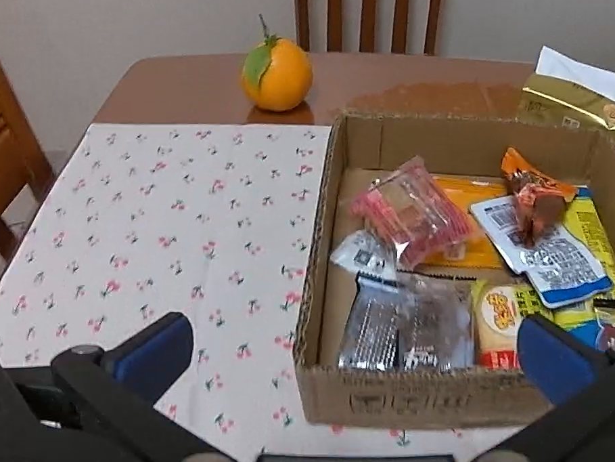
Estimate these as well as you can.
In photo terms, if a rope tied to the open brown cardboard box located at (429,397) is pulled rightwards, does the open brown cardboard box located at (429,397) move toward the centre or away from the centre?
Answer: away from the centre
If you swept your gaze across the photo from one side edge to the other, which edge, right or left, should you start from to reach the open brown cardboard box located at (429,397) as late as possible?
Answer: left
